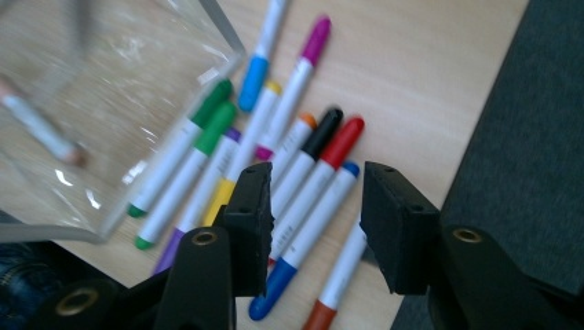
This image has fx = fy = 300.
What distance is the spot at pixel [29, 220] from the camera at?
25.0 centimeters
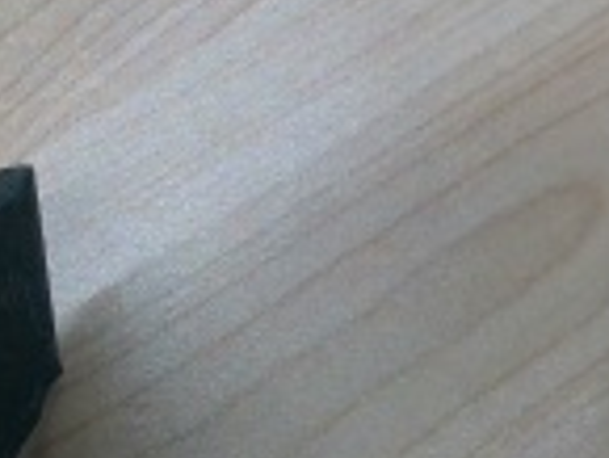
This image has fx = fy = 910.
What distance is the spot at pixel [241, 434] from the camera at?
9.9 centimeters
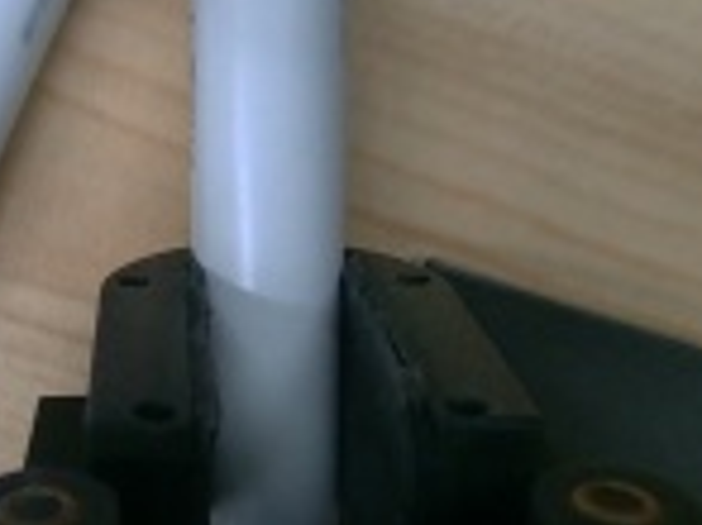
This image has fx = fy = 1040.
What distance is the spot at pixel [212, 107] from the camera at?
8.4 centimeters
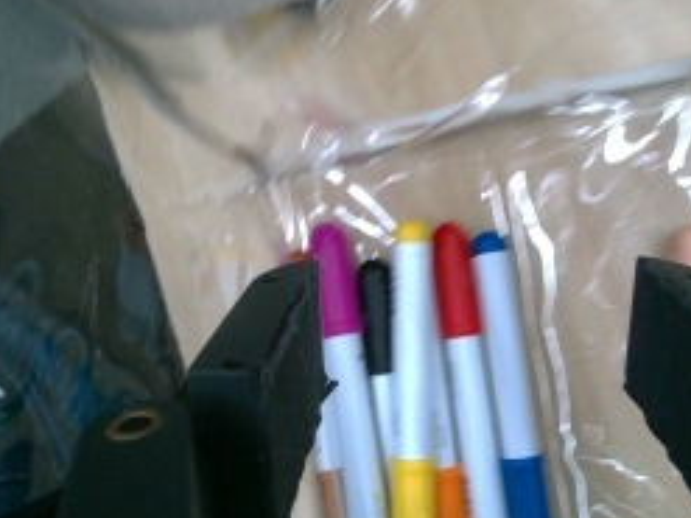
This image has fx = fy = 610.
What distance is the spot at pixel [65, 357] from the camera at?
34.1 centimeters
